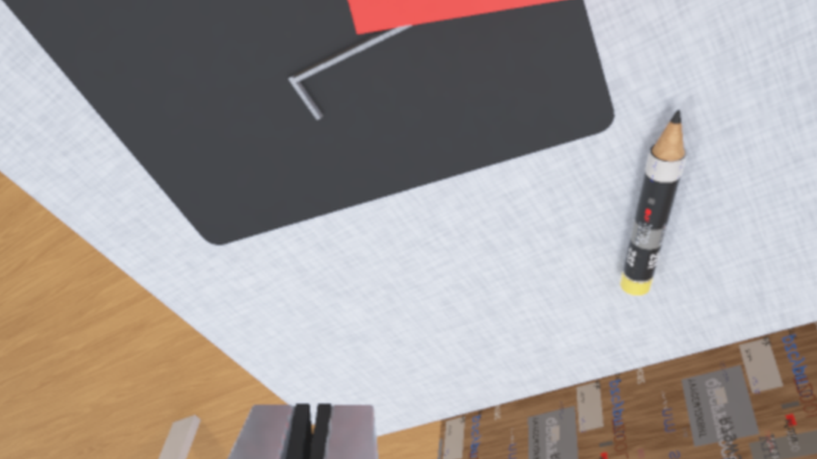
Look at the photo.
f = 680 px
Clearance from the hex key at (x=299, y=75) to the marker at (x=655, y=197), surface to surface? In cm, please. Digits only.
13.4
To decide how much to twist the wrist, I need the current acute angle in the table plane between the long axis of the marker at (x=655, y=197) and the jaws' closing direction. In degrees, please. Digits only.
85
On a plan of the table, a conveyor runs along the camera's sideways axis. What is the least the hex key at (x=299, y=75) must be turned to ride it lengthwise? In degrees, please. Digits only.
29
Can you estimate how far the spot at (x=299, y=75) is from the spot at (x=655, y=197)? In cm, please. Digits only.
19.8
